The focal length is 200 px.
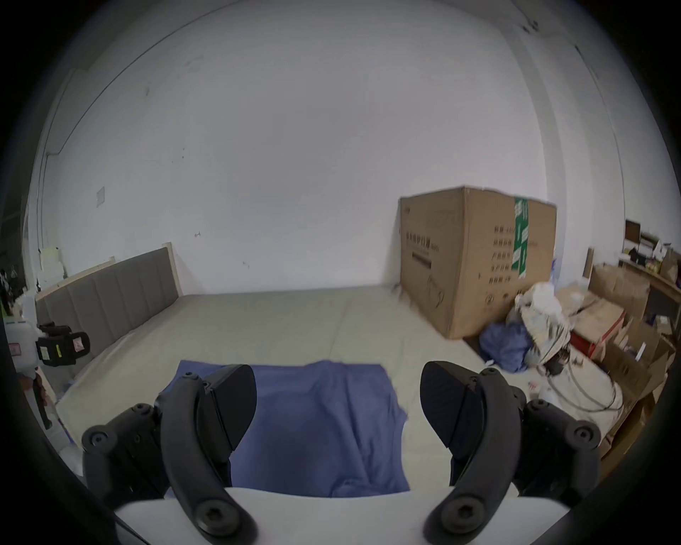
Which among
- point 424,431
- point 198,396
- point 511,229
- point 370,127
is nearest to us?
point 198,396

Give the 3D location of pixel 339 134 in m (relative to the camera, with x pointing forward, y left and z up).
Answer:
(0.943, 0.008, 0.761)

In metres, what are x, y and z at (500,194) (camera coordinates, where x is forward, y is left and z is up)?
(0.470, -0.501, 0.245)

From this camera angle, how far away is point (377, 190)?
1.043 metres

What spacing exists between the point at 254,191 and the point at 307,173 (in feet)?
1.040

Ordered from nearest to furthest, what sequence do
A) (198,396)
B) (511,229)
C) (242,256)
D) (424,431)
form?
(198,396) < (424,431) < (511,229) < (242,256)

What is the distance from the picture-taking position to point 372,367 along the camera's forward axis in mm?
513

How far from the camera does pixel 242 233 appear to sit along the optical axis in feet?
3.558

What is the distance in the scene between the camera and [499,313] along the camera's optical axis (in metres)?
0.583

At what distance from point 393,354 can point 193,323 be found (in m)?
0.881

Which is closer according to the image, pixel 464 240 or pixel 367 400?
pixel 367 400

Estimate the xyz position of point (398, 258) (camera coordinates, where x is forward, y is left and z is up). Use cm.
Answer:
(116.1, -33.9, 8.8)

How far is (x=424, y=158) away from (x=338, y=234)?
68.7cm

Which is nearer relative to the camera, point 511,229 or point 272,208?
point 511,229

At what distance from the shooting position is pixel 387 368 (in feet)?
1.697

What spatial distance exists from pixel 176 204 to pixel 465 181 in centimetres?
187.7

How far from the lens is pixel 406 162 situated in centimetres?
99.7

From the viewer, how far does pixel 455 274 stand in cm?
56.9

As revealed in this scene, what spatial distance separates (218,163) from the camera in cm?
95.4

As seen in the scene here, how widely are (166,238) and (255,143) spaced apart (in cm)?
89.3

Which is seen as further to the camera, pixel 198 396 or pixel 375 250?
pixel 375 250

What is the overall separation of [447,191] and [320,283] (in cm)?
84.1

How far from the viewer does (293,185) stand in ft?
3.353
